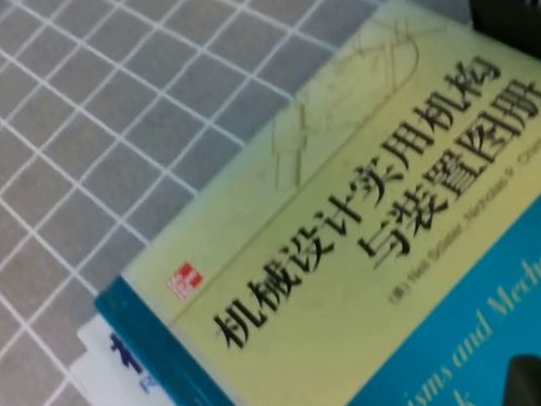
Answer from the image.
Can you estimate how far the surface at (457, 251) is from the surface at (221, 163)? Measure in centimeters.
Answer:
11.9 cm
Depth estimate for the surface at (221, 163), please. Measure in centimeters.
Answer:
29.6 cm
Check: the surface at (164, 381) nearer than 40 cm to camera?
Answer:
Yes
